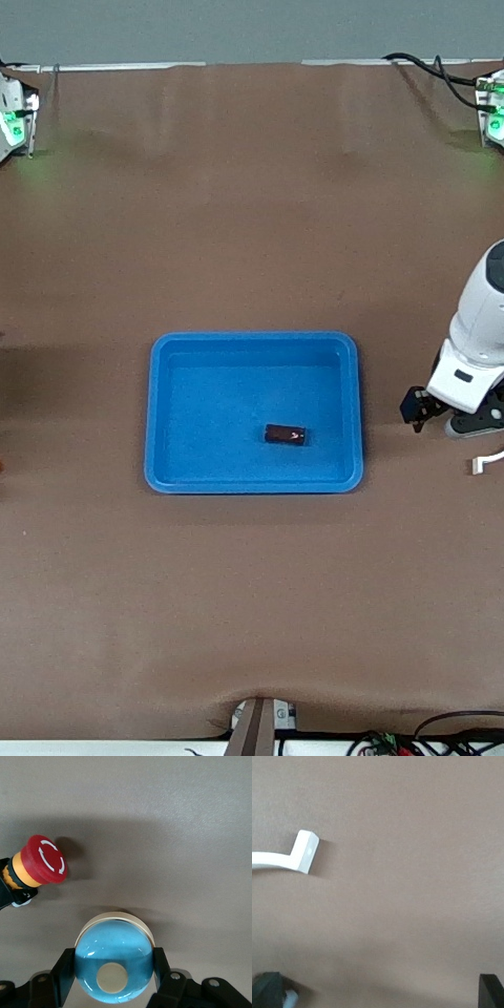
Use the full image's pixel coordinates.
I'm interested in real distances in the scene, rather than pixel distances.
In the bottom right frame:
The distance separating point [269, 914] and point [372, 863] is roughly 7.7 cm.
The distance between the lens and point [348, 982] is 23.0 cm.
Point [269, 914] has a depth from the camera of 23.1 cm.
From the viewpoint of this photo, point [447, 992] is 22.8 cm away.
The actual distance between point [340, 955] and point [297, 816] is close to 9.9 cm.
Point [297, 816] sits 23.0 cm from the camera.
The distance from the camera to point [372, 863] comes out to 22.9 cm.
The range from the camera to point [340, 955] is 23.0 cm.
